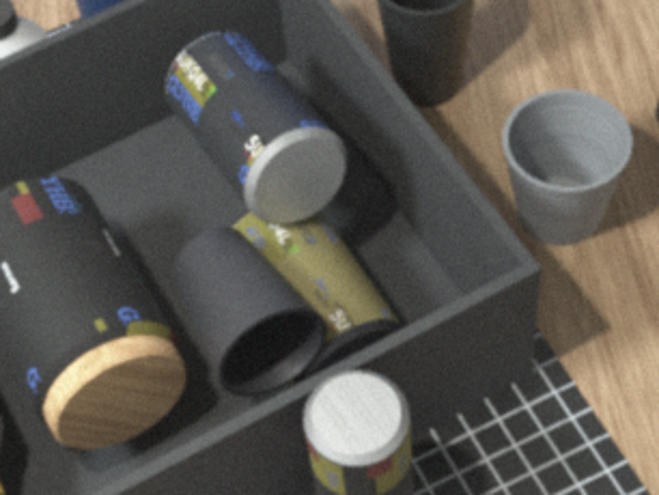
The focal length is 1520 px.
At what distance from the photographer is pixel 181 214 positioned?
3.274ft

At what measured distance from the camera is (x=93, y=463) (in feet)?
2.966

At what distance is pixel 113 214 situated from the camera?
39.43 inches

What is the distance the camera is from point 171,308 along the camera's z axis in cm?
95.9

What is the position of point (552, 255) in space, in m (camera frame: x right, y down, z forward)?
(0.140, 0.005, 0.966)

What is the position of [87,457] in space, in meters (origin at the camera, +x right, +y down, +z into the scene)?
(-0.145, 0.126, 0.907)

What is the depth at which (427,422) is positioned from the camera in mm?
896

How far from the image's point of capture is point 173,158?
102.3 centimetres

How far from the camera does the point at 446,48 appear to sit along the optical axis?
0.978 m

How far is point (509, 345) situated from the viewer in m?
0.873

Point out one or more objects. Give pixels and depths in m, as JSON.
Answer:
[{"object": "cup", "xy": [427, 35], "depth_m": 0.961}, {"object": "can", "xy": [255, 128], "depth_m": 0.861}, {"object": "jar", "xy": [72, 313], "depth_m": 0.830}]
